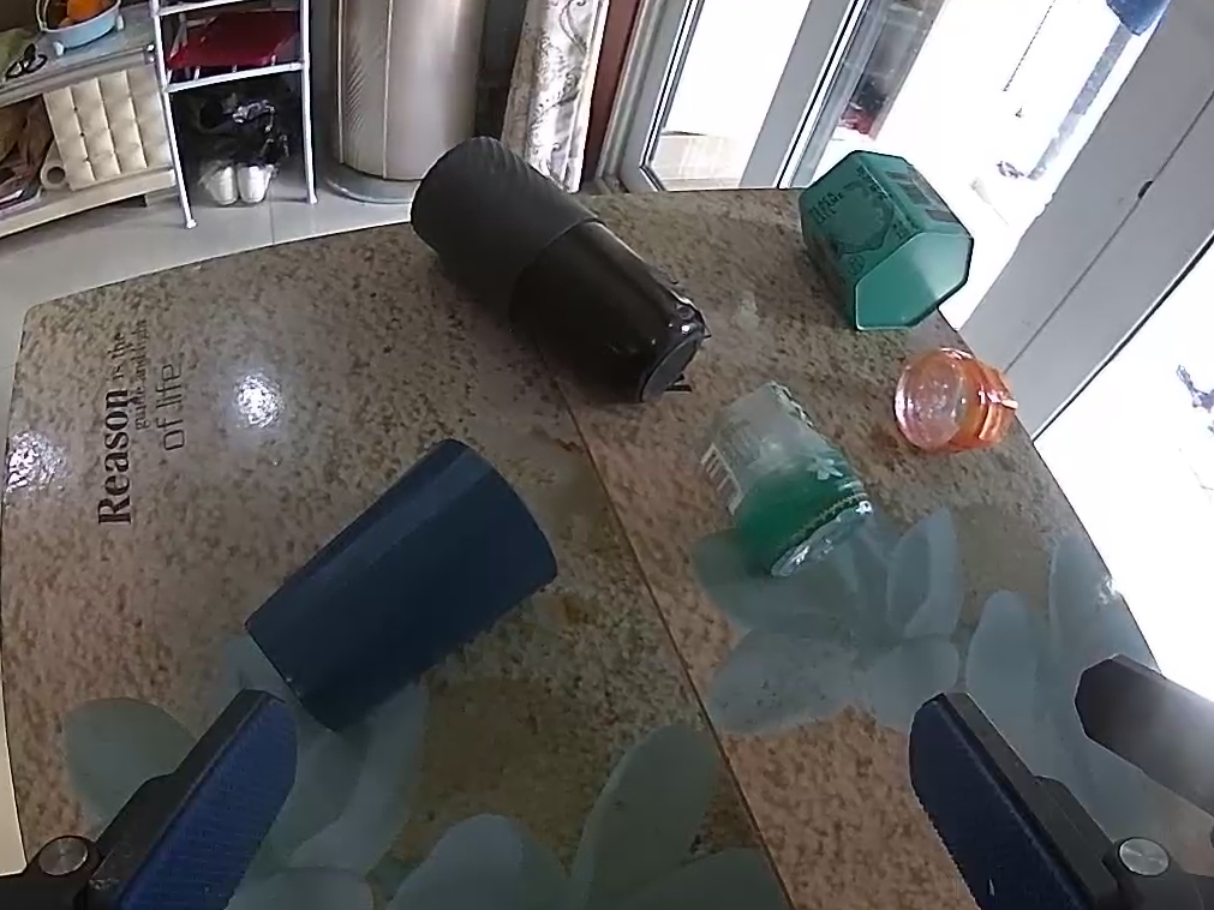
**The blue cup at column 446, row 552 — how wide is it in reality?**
63 millimeters

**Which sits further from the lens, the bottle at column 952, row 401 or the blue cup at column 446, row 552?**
the bottle

